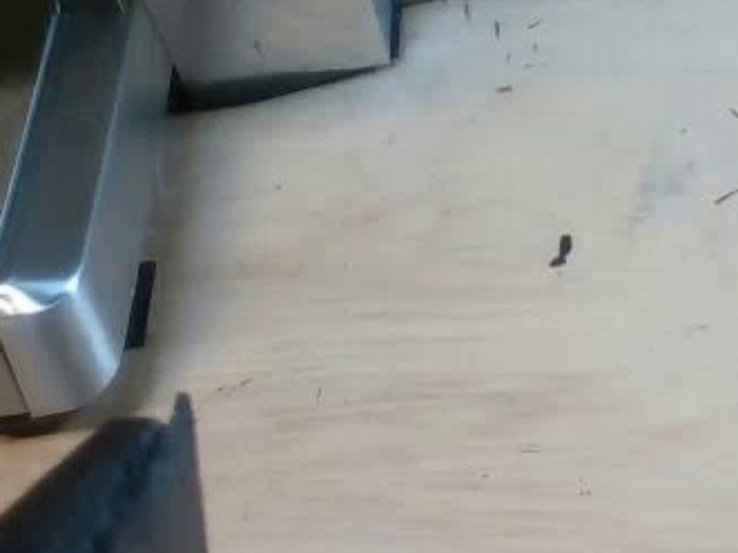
How far away does the surface at x=43, y=74 sit from the point where this was shot?
0.457 metres
How far away does the surface at x=424, y=422 sit from the point where this was shot?
0.402 metres
How far away does the surface at x=549, y=547 sit from the point where this was shot?
0.366 metres
How far away does the surface at x=177, y=79 sit from the point where this was shot?
0.508 metres
How far away does the surface at x=716, y=335 sit from the point where this was shot?
0.395 metres
How far away does the surface at x=335, y=484 sit from the point where this was shot?
0.396 metres
is the surface at x=308, y=346 further away than 0.8 metres from cam
Yes or no?
no
